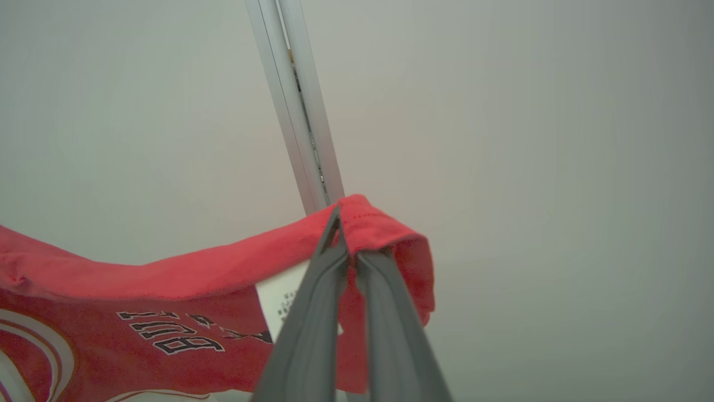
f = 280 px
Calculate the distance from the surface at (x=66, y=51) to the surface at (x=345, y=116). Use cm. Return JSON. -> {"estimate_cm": 46.9}
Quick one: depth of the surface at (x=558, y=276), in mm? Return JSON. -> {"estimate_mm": 413}
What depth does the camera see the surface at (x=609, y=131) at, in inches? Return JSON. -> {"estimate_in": 13.3}
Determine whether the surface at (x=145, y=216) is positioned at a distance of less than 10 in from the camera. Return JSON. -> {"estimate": false}
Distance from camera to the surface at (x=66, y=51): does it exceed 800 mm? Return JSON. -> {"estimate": false}
